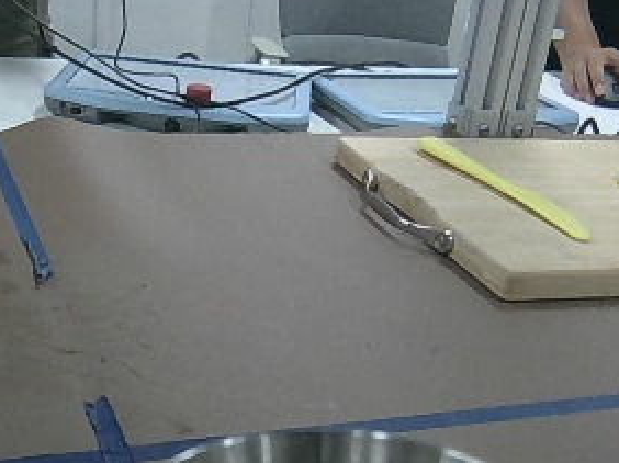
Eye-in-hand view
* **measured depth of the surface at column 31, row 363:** 42.1 centimeters
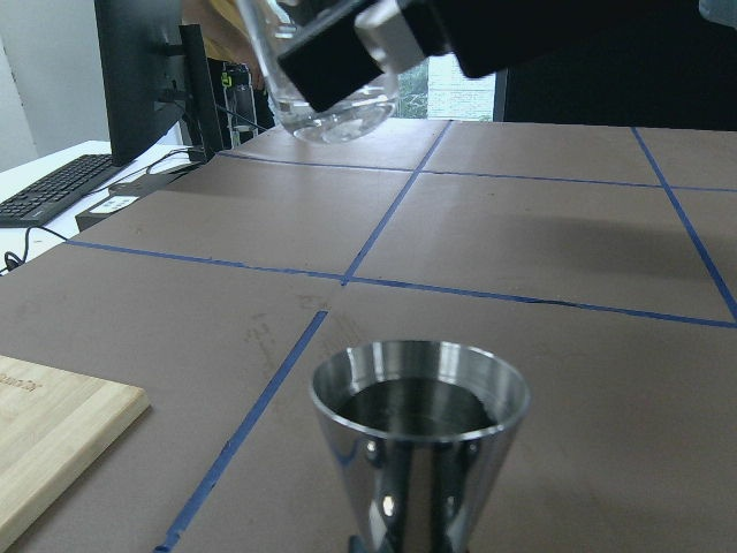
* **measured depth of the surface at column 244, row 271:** 63.1 centimeters
